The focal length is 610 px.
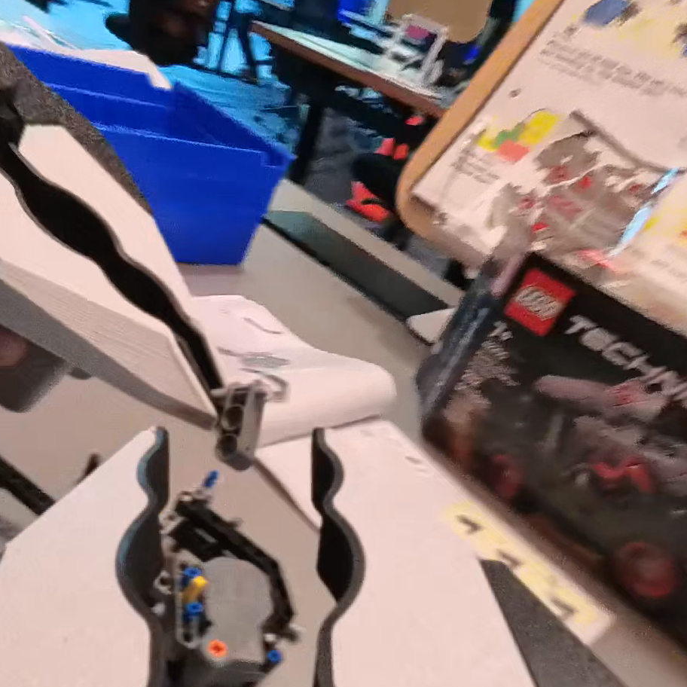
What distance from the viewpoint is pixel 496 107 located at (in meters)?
0.59

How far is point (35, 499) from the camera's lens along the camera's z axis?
0.765 feet

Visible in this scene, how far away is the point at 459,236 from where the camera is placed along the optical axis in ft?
1.77

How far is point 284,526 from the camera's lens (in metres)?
0.31

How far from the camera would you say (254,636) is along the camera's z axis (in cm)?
21.1

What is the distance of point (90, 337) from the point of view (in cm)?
14.3

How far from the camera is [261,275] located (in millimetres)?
608

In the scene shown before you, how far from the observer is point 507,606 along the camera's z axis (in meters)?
0.08
